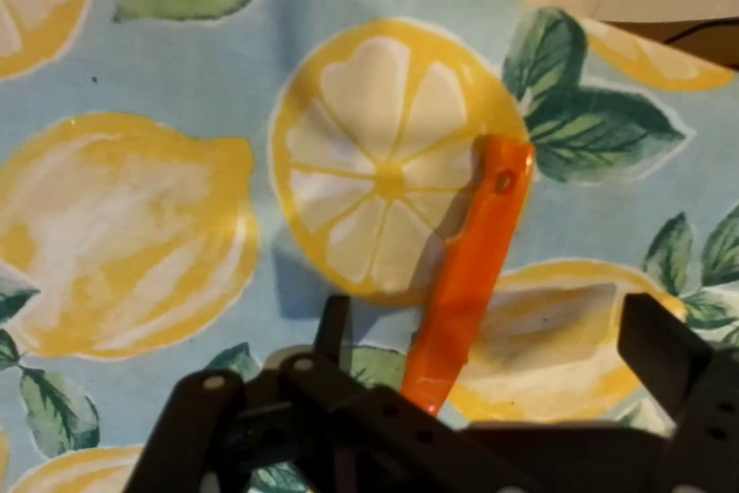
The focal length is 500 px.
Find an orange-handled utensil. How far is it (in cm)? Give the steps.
Pixel: (477, 247)
Edge pixels: (442, 265), (494, 284)
Span in pixels = sqrt((494 - 442)**2 + (284 - 265)**2) = 55 px
Actual span ~ 1.7 cm
Depth = focal length * actual span / span in pixels = 500 * 1.7 / 55 = 15.5 cm
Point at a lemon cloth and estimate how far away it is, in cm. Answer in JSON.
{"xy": [216, 170], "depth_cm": 13.9}
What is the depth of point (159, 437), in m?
0.091
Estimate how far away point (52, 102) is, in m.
0.127
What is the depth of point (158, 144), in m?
0.134
